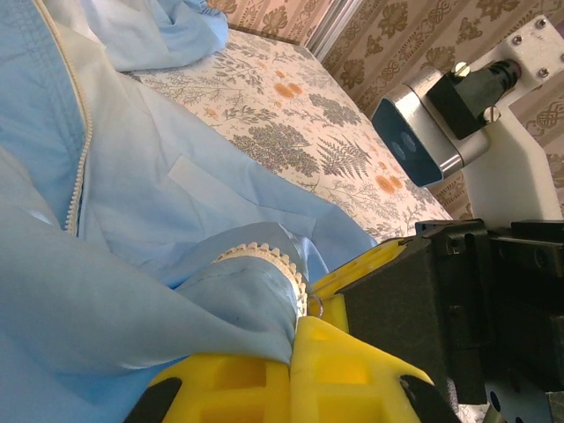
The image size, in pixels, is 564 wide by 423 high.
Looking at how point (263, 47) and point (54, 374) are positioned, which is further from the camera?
point (263, 47)

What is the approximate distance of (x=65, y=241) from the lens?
0.107 metres

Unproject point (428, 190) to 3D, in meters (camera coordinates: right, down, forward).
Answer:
(0.280, -0.042, 0.667)

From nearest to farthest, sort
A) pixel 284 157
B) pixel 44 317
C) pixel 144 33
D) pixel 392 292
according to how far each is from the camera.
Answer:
pixel 44 317 → pixel 392 292 → pixel 144 33 → pixel 284 157

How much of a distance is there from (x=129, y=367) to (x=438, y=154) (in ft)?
0.397

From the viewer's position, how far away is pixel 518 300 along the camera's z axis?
0.107 meters

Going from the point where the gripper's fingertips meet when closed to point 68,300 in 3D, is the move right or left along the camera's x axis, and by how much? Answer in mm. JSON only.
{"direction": "left", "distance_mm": 61}

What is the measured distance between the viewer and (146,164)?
11.46 inches

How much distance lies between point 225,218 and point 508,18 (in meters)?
0.600

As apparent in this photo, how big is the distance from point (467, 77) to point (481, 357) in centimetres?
10.0

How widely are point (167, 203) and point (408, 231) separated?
0.376 meters

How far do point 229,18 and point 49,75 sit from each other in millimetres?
481

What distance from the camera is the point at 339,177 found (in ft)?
1.706

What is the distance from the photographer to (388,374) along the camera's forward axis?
6.3 centimetres

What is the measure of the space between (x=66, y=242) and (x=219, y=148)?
253 mm

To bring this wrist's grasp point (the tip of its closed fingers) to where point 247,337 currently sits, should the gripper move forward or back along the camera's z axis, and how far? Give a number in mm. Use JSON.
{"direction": "back", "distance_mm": 21}

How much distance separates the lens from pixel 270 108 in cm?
53.6

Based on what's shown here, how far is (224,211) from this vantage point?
33.0cm

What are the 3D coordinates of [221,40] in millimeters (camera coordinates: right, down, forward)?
(-101, -273, 543)

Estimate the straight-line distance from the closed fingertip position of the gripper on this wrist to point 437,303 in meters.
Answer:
0.055

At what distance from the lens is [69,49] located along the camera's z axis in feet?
0.918

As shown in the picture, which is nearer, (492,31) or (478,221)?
(478,221)

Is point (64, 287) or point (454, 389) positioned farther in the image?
point (454, 389)

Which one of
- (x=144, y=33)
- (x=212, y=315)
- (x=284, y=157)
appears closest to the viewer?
(x=212, y=315)

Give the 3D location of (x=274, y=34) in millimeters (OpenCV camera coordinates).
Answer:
(-23, -390, 751)

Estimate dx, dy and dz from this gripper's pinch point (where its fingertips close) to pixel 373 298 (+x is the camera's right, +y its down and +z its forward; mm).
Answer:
(29, -5, 25)

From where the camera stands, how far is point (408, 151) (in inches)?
5.43
